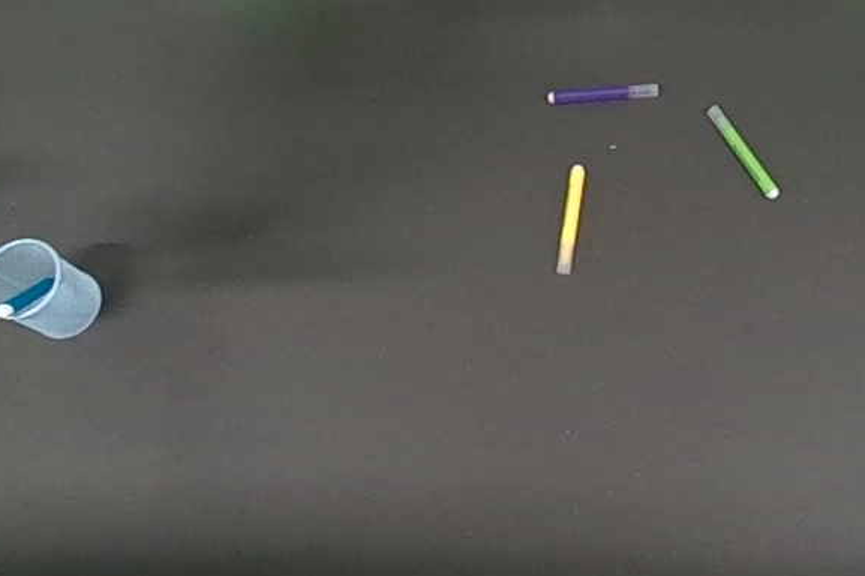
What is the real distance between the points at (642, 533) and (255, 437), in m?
0.423
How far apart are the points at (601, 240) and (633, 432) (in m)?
0.220
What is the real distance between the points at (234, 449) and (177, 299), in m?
0.189
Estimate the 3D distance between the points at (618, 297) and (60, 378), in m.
0.624
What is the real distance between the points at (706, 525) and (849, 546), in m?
0.143
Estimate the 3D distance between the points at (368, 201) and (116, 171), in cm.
30.9
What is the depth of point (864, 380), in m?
1.046
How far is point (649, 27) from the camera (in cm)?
120.8
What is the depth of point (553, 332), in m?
1.081
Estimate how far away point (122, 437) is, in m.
1.051
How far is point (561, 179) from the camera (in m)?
1.145
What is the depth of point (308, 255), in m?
1.125
